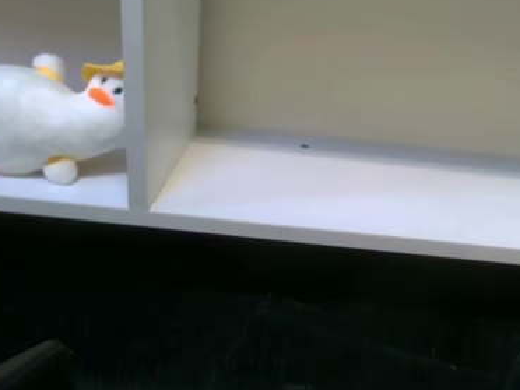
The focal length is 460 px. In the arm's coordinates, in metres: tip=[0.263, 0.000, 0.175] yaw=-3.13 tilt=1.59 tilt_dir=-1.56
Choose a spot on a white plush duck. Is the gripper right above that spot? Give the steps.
White plush duck: at (39, 126)
Going straight down, the gripper lands: below the image
Error right in the image ≈ -0.168 m
Error up in the image ≈ 0.219 m
Image right, in the arm's axes = (cos(yaw), sin(yaw)) = (cos(-3.13), sin(-3.13)) = (-1.000, -0.012)
Image up, in the arm's axes = (-sin(yaw), cos(yaw)) = (0.012, -1.000)
Move = error right × image right + error up × image up = -0.168 × (-1.000, -0.012) + 0.219 × (0.012, -1.000) = (0.171, -0.217) m
New position = tip + move = (0.263, 0.000) + (0.171, -0.217) = (0.434, -0.217) m
Distance to move = √(0.171² + (-0.217)²) = 0.276 m
Lined up (within 0.02 m)? 0.276 ≥ 0.02, so no
